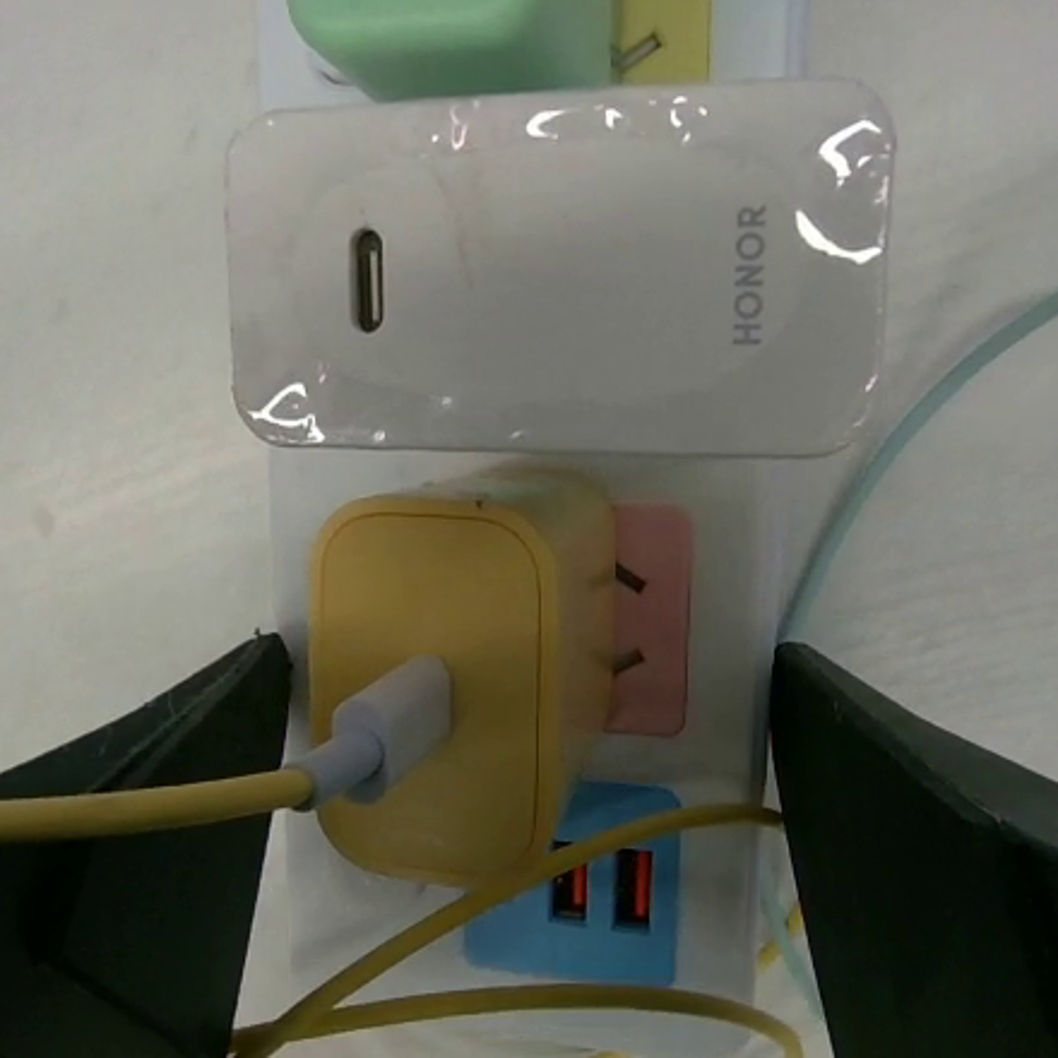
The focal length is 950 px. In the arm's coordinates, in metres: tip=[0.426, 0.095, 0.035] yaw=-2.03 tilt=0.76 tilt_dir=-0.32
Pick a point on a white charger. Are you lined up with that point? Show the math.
White charger: pixel (556, 275)
Where the gripper would land if lowered straight down: (529, 667)
Offset right in the image ≈ 0.009 m
Offset up in the image ≈ 0.054 m
Image right, in the arm's axes = (cos(yaw), sin(yaw)) = (cos(-2.03), sin(-2.03)) = (-0.443, -0.896)
Image up, in the arm's axes = (-sin(yaw), cos(yaw)) = (0.896, -0.443)
Move = offset right × image right + offset up × image up = 0.009 × (-0.443, -0.896) + 0.054 × (0.896, -0.443) = (0.044, -0.032) m
Target = tip + move = (0.426, 0.095) + (0.044, -0.032) = (0.470, 0.063) m
Distance to move = √(0.044² + (-0.032)²) = 0.054 m
Lined up (within 0.02 m)? 0.054 ≥ 0.02, so no
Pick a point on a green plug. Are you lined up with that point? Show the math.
Green plug: pixel (412, 22)
Where the gripper would land if lowered straight down: (529, 667)
Offset right in the image ≈ -0.007 m
Offset up in the image ≈ 0.082 m
Image right, in the arm's axes = (cos(yaw), sin(yaw)) = (cos(-2.03), sin(-2.03)) = (-0.443, -0.896)
Image up, in the arm's axes = (-sin(yaw), cos(yaw)) = (0.896, -0.443)
Move = offset right × image right + offset up × image up = -0.007 × (-0.443, -0.896) + 0.082 × (0.896, -0.443) = (0.077, -0.030) m
Target = tip + move = (0.426, 0.095) + (0.077, -0.030) = (0.503, 0.065) m
Distance to move = √(0.077² + (-0.030)²) = 0.083 m
Lined up (within 0.02 m)? 0.083 ≥ 0.02, so no
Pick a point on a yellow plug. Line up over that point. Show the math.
Yellow plug: pixel (458, 686)
Where the gripper would land if lowered straight down: (529, 667)
Offset right in the image ≈ -0.003 m
Offset up in the image ≈ 0.009 m, after correcting for the viewing angle (in raw pixels, the point is below the landing spot)
Image right, in the arm's axes = (cos(yaw), sin(yaw)) = (cos(-2.03), sin(-2.03)) = (-0.443, -0.896)
Image up, in the arm's axes = (-sin(yaw), cos(yaw)) = (0.896, -0.443)
Move = offset right × image right + offset up × image up = -0.003 × (-0.443, -0.896) + 0.009 × (0.896, -0.443) = (0.009, -0.001) m
Target = tip + move = (0.426, 0.095) + (0.009, -0.001) = (0.435, 0.094) m
Distance to move = √(0.009² + (-0.001)²) = 0.009 m
Lined up already (within 0.02 m)? 0.009 < 0.02, so yes
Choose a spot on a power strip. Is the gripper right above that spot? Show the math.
Power strip: pixel (727, 744)
Where the gripper would land if lowered straight down: (529, 667)
Offset right in the image ≈ 0.030 m
Offset up in the image ≈ -0.009 m
Image right, in the arm's axes = (cos(yaw), sin(yaw)) = (cos(-2.03), sin(-2.03)) = (-0.443, -0.896)
Image up, in the arm's axes = (-sin(yaw), cos(yaw)) = (0.896, -0.443)
Move = offset right × image right + offset up × image up = 0.030 × (-0.443, -0.896) + (-0.009) × (0.896, -0.443) = (-0.021, -0.023) m
Target = tip + move = (0.426, 0.095) + (-0.021, -0.023) = (0.405, 0.072) m
Distance to move = √((-0.021)² + (-0.023)²) = 0.031 m
Lined up (within 0.02 m)? 0.031 ≥ 0.02, so no
